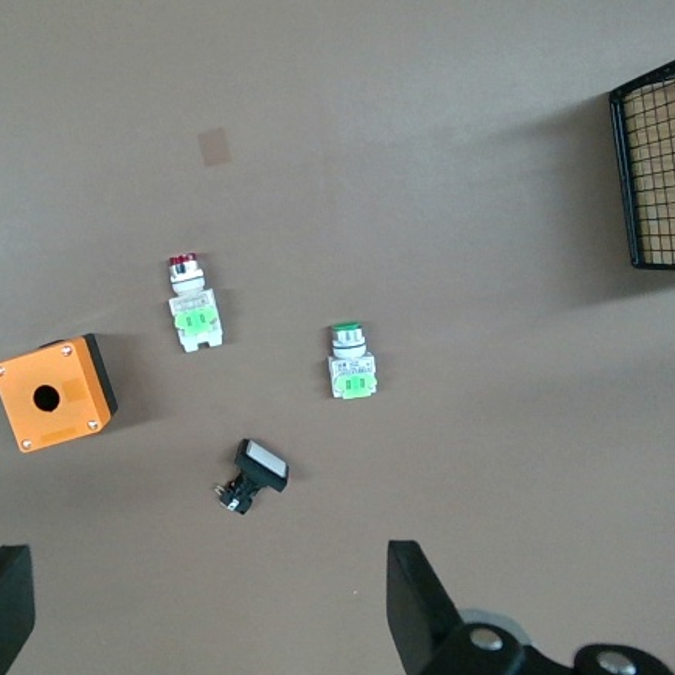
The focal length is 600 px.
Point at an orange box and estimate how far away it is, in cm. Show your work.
Location: (55, 391)
Opposite edges: (5, 410), (105, 377)
Apparent size = sqrt((105 - 5)**2 + (410 - 377)**2) = 105 px
Actual size ~ 8.4 cm
Depth = focal length * actual size / apparent size = 600 * 8.4 / 105 = 48.0 cm
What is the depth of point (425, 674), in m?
0.094
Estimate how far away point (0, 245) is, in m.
0.528
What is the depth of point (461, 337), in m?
0.541
